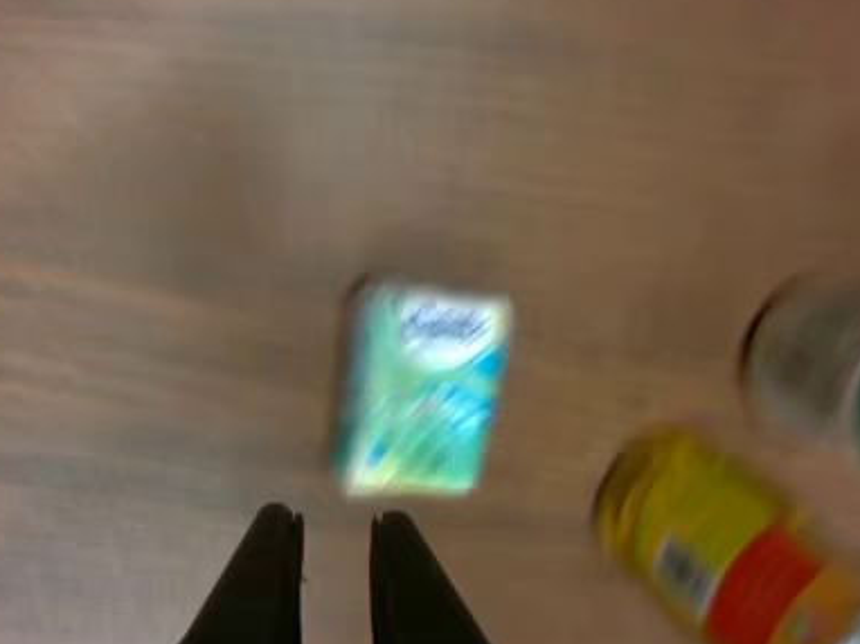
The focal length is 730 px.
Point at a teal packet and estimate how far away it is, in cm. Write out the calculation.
Position in the image: (433, 334)
Edges: (412, 492), (436, 289)
Apparent size = sqrt((436 - 412)**2 + (492 - 289)**2) = 204 px
Actual size ~ 7.1 cm
Distance from the camera = focal length * actual size / apparent size = 730 * 7.1 / 204 = 25.4 cm
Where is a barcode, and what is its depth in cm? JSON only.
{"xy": [683, 573], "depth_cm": 26.9}
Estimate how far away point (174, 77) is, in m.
0.253
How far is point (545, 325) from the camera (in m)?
0.294
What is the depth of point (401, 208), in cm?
27.5
